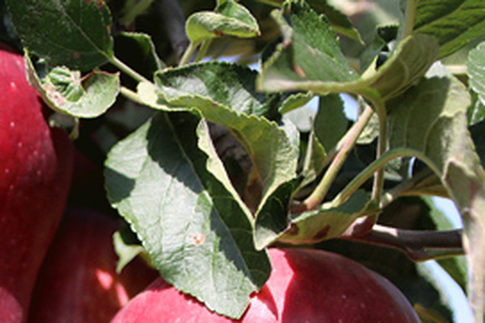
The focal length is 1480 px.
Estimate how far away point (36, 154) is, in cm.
37.1
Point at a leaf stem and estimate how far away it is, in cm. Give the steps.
Position in the image: (337, 159)
Edges: (307, 209), (371, 106)
Apparent size = √((371 − 307)² + (209 − 106)²) = 121 px
Real size ≈ 2.7 cm
Distance from the camera = focal length × real size / apparent size = 1480 × 2.7 / 121 = 33.0 cm
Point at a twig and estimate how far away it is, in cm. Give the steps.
Position in the image: (412, 241)
Edges: (341, 236), (462, 248)
Apparent size = √((462 − 341)² + (248 − 236)²) = 122 px
Real size ≈ 2.8 cm
Distance from the camera = focal length × real size / apparent size = 1480 × 2.8 / 122 = 34.0 cm
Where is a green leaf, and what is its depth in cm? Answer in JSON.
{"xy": [453, 166], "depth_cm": 29.8}
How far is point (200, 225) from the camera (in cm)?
33.9
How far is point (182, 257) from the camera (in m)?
0.34
